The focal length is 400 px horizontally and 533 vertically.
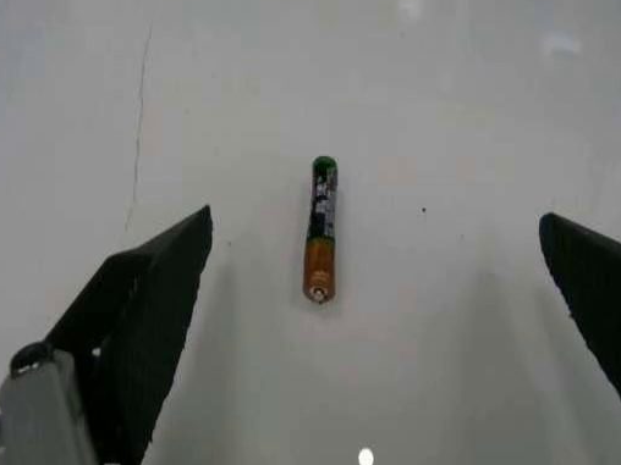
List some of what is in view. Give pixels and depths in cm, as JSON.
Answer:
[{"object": "small battery", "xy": [320, 228], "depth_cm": 13.0}]

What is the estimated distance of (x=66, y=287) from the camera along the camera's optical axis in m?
0.14

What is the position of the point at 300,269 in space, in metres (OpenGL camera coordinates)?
(-0.004, -0.009, -0.136)

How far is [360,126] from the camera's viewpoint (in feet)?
0.56

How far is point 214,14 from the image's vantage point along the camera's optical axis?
22.0cm

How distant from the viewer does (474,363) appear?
118 mm

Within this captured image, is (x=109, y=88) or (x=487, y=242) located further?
(x=109, y=88)

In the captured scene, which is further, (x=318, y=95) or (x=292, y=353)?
(x=318, y=95)

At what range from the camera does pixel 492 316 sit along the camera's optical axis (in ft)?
0.41

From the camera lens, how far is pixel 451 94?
18.2cm

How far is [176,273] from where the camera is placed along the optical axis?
97mm

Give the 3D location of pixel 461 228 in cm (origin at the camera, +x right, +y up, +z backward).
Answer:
(5.6, 0.1, -14.3)

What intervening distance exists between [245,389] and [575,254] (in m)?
0.10

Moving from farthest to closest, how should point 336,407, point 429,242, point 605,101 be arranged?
point 605,101 > point 429,242 > point 336,407

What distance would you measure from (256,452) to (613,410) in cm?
10.2

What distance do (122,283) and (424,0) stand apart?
0.688ft

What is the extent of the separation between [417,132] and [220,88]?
0.301ft

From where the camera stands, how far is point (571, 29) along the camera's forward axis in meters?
0.21
